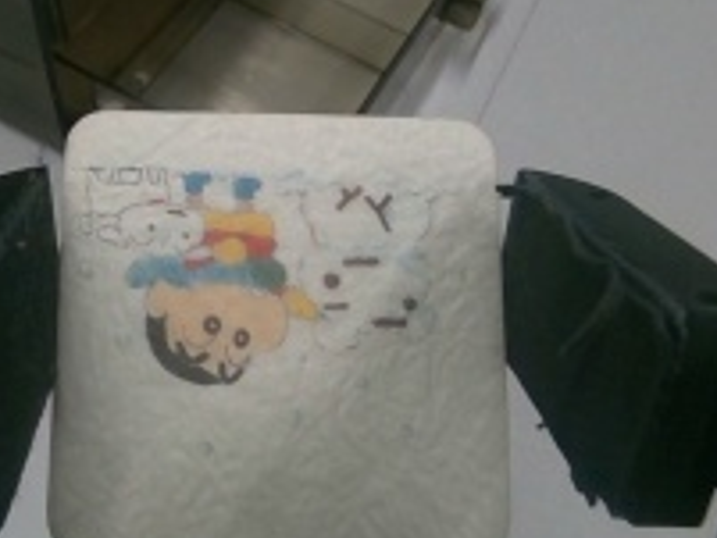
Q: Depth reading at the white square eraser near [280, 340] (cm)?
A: 8.8 centimetres
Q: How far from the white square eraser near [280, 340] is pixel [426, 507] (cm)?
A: 2.5 centimetres
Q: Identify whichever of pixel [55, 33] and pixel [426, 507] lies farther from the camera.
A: Pixel [55, 33]
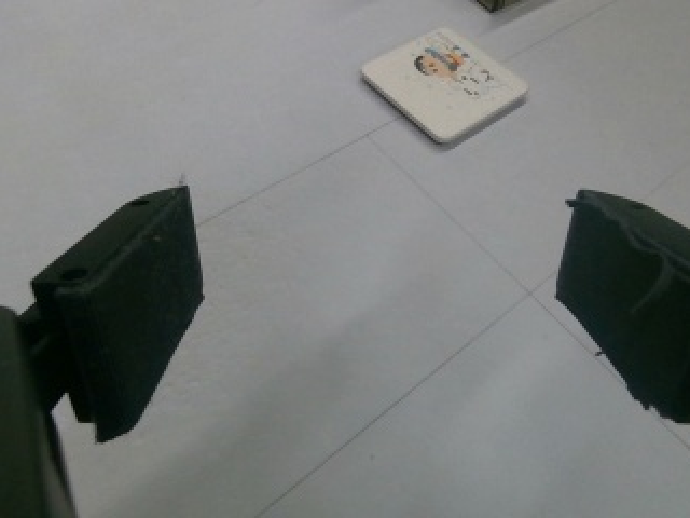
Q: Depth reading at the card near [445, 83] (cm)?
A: 20.9 centimetres
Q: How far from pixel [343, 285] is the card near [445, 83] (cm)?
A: 11.0 centimetres
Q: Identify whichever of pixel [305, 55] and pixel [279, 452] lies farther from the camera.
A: Pixel [305, 55]
